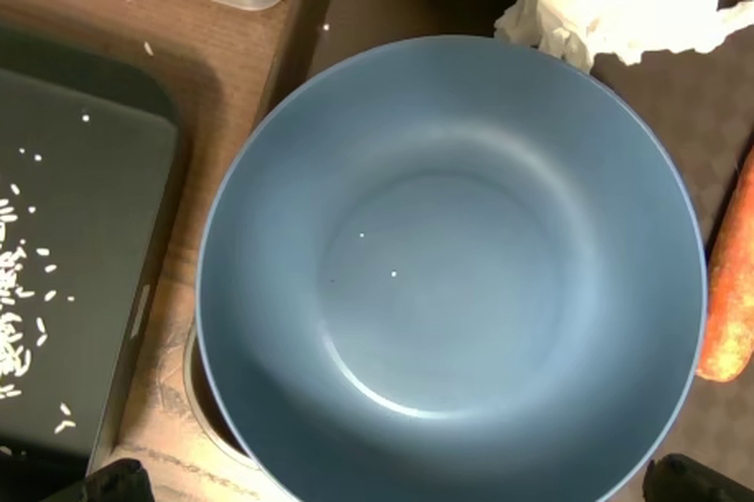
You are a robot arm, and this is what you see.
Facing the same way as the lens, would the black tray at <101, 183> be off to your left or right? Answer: left
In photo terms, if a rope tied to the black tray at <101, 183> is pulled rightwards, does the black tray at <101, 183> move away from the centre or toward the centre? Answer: toward the centre
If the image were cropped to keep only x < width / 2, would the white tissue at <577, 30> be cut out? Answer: yes
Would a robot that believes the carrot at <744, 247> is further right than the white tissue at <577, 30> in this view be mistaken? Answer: no
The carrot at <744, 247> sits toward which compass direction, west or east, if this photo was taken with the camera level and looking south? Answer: west
